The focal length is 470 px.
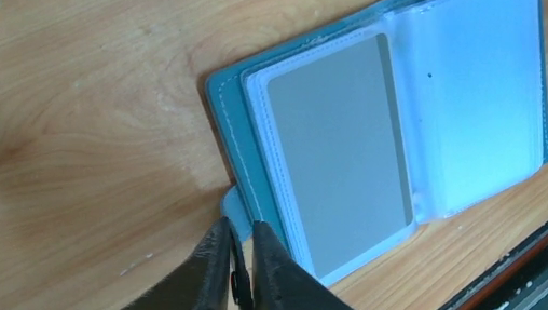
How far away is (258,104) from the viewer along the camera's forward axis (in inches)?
6.21

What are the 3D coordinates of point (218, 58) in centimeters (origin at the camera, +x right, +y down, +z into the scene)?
(-1.9, -3.2, 15.8)

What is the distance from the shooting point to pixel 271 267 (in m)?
0.102

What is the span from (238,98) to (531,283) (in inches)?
9.55

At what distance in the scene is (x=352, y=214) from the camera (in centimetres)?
19.0

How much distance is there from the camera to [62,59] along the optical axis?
133 mm

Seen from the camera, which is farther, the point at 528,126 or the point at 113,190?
the point at 528,126

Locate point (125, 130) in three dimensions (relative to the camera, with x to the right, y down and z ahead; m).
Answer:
(-0.047, -0.008, 0.146)

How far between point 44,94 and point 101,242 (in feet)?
0.166

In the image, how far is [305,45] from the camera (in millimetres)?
166

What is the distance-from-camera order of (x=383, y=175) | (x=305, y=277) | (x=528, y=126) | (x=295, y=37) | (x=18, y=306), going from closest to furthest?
(x=305, y=277)
(x=18, y=306)
(x=295, y=37)
(x=383, y=175)
(x=528, y=126)

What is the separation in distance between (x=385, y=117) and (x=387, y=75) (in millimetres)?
16

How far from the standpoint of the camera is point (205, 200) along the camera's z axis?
16.6 centimetres

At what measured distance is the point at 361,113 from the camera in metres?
0.179

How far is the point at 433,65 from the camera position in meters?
0.189

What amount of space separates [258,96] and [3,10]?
7.8 cm

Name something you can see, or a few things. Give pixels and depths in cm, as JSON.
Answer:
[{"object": "grey credit card", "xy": [341, 156], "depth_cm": 17.9}]

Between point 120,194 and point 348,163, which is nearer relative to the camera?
point 120,194
